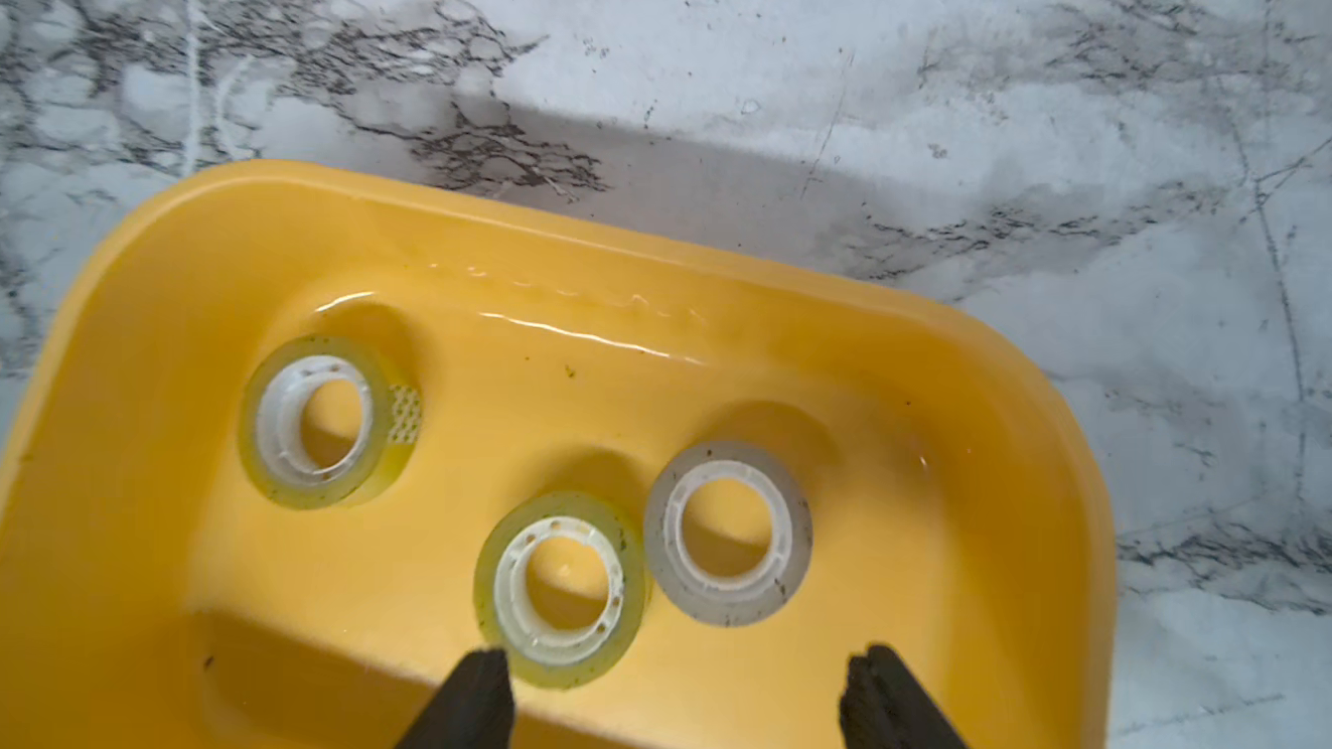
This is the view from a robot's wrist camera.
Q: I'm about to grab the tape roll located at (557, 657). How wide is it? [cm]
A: 4.8 centimeters
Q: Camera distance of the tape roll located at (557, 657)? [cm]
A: 18.3 centimeters
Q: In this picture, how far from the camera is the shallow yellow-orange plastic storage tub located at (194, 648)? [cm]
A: 20.2 centimeters
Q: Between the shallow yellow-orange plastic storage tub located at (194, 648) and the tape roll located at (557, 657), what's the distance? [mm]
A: 114 millimeters
